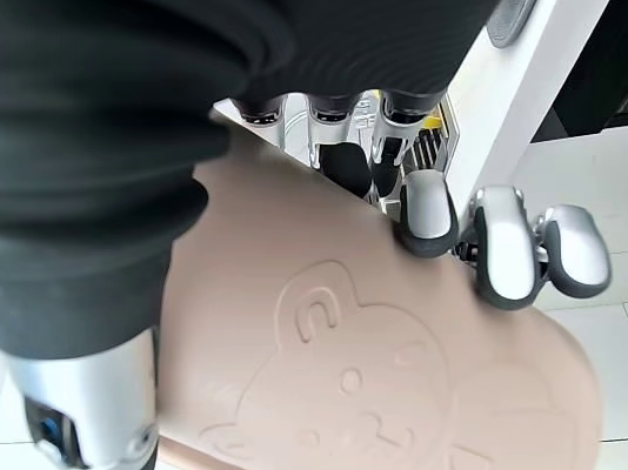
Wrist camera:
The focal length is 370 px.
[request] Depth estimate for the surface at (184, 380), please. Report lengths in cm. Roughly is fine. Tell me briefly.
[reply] Around 9 centimeters.
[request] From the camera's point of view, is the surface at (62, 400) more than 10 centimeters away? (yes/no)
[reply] no
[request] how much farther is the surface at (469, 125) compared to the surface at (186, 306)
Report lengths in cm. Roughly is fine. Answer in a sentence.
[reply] Depth difference is 39 centimeters.
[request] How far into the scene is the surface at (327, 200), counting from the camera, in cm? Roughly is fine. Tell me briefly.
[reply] Estimated at 11 centimeters.
